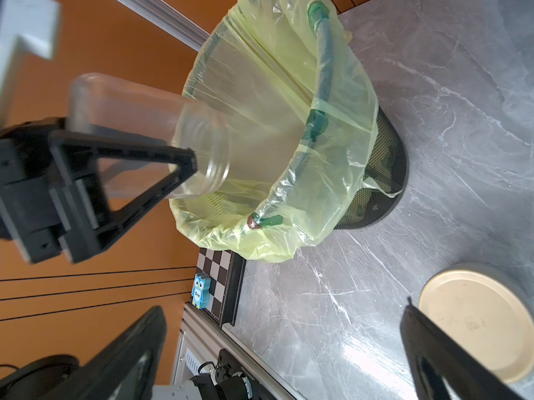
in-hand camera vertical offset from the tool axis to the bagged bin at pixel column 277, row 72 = 7.2 centimetres up
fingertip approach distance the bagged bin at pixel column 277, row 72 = 26.2 centimetres
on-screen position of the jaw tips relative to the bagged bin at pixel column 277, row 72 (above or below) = below
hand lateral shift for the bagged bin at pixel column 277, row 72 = 1.0 centimetres to the left
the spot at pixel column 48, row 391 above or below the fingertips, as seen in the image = below
